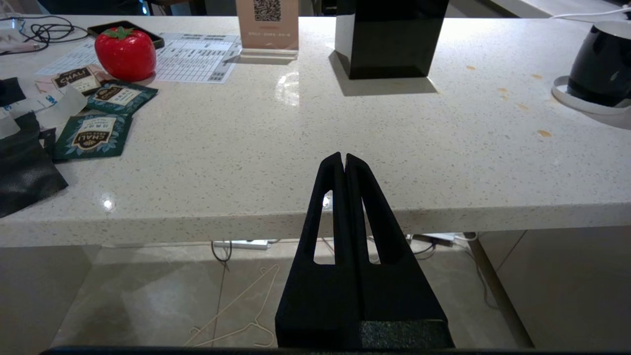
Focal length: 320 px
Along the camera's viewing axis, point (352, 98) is 473 mm out.
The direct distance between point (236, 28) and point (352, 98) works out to 372 mm.
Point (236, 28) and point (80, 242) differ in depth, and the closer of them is point (80, 242).
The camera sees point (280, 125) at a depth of 415 mm.
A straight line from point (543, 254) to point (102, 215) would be 1121 mm long.
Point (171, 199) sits 314 mm from the camera.
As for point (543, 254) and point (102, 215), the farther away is point (543, 254).
